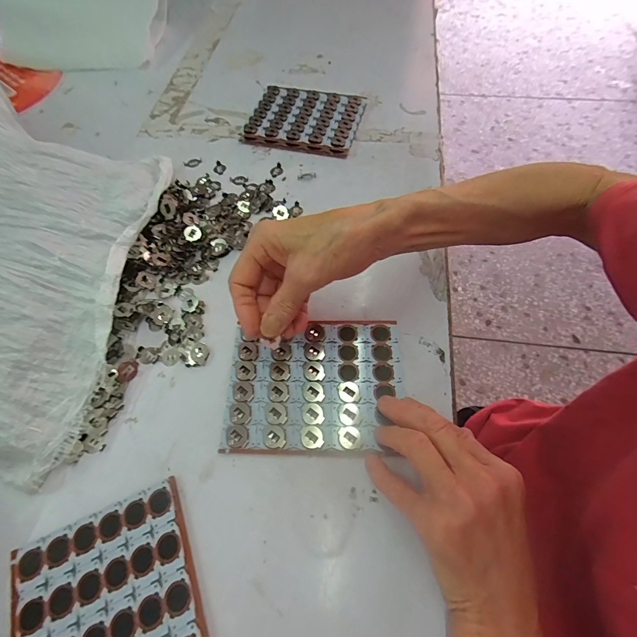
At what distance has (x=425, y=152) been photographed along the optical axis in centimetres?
40.5

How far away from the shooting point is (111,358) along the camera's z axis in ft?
0.958

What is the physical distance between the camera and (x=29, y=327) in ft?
0.856

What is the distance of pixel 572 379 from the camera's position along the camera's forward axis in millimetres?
1062

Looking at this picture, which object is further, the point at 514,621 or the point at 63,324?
the point at 63,324

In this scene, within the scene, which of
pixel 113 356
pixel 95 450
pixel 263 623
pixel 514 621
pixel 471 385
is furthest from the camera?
pixel 471 385

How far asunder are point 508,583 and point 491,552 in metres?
0.018

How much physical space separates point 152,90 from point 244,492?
0.592 meters

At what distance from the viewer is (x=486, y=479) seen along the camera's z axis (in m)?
0.198

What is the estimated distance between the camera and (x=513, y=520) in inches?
7.71

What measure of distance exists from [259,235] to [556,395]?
3.894ft

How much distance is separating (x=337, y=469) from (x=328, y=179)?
12.69 inches

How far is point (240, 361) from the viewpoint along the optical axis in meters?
0.285

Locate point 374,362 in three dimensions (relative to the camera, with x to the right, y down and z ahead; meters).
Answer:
(0.049, 0.038, 0.281)

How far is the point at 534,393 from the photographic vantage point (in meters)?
1.048

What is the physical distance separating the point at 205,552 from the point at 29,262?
26.9cm

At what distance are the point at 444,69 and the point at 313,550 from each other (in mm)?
2460

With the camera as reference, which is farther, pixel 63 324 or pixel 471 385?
pixel 471 385

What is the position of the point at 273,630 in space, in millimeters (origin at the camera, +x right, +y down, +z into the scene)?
(-28, 198, 205)

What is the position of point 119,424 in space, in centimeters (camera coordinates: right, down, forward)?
(-16.7, 8.9, 27.0)

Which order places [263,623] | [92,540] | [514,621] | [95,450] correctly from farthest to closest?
[95,450], [92,540], [263,623], [514,621]

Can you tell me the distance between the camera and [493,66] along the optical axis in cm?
197.7
